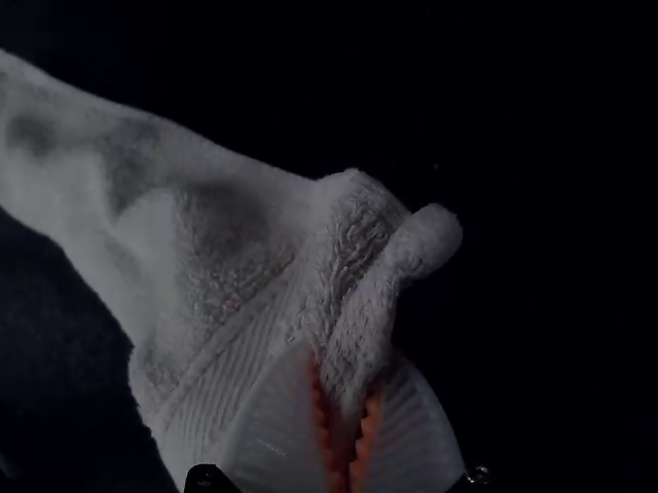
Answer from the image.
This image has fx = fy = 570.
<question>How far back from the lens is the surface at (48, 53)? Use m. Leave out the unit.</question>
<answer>0.327</answer>
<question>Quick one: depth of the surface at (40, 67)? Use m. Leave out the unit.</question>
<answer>0.332</answer>
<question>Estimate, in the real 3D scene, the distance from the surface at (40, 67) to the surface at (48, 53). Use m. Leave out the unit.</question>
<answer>0.013</answer>
